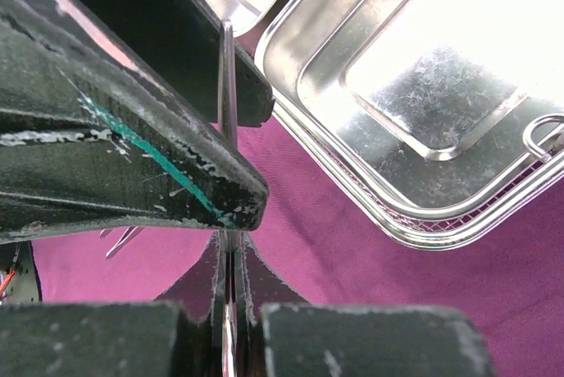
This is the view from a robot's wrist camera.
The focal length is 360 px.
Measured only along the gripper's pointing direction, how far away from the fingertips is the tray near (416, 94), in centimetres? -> Roughly 9.7cm.
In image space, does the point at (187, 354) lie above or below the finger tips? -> Below.
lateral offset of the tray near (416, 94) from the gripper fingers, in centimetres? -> Right: 10.8cm.
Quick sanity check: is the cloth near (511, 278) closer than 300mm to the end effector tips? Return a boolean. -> True
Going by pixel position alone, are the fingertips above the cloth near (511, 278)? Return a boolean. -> True.
